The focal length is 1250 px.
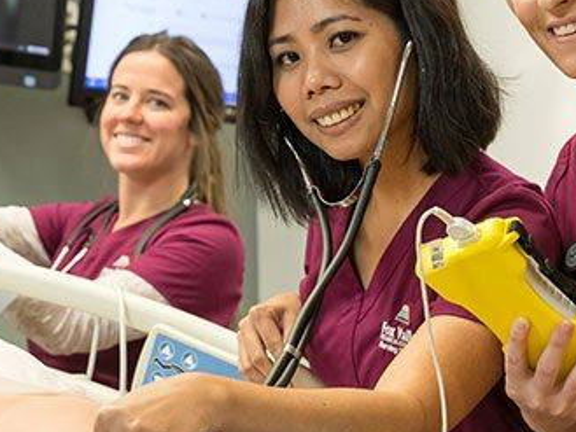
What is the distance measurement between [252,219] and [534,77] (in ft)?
3.65

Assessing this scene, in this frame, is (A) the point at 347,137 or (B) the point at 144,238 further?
(B) the point at 144,238

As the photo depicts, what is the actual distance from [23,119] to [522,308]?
8.13ft

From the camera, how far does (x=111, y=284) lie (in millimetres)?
2323

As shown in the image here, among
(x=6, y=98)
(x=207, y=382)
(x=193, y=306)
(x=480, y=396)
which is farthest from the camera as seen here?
(x=6, y=98)

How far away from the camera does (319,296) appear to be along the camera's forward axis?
5.03ft

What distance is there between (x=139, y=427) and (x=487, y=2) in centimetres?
331

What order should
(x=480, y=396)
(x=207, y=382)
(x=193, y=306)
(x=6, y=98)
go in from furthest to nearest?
1. (x=6, y=98)
2. (x=193, y=306)
3. (x=480, y=396)
4. (x=207, y=382)

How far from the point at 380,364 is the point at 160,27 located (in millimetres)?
2044

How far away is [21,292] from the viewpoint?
2.04 metres

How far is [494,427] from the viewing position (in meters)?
1.60

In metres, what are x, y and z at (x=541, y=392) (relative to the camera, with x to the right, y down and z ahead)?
(0.27, 0.19, 1.34)

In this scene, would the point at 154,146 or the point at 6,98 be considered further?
the point at 6,98

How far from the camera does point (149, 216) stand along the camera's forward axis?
8.89ft

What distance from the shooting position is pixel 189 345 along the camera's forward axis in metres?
1.92

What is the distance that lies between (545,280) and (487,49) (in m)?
3.02

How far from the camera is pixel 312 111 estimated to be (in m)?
1.67

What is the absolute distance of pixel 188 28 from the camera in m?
3.50

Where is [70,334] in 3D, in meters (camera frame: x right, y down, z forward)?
(-0.41, 0.22, 2.35)

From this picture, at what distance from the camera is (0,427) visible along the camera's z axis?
1.43 metres

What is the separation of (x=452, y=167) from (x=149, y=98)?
49.3 inches

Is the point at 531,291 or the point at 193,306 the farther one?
the point at 193,306

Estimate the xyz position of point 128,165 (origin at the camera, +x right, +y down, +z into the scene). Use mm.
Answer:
(-345, -110, 2701)
